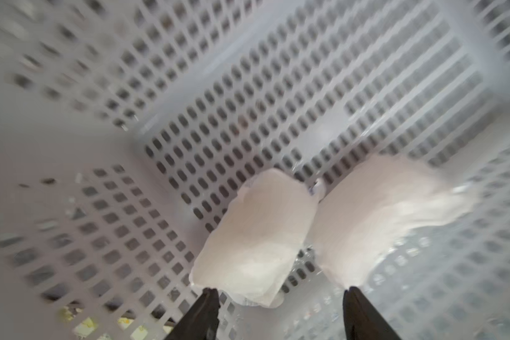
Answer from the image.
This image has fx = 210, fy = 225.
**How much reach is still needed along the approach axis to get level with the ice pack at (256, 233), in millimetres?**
49 mm.

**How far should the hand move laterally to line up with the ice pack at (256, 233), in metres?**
Left: 0.017 m.

